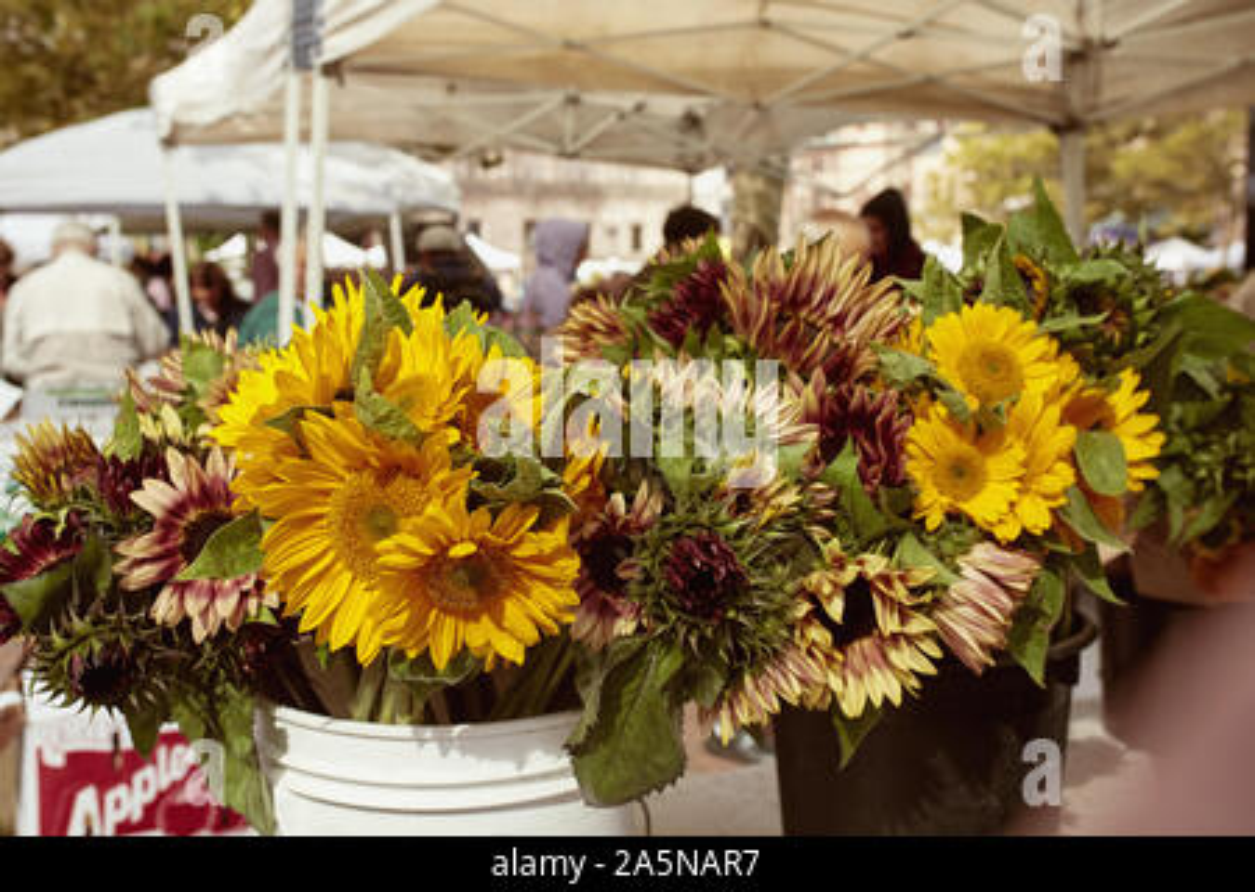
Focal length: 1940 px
how wide the bouquet of sunflowers @ [840, 491] is (centimetres)? Roughly is fine. Write numbers in words.
forty-seven centimetres
For the black bucket @ [932, 756] and the bouquet of sunflowers @ [840, 491], whose distance to the camera is larger?
the black bucket
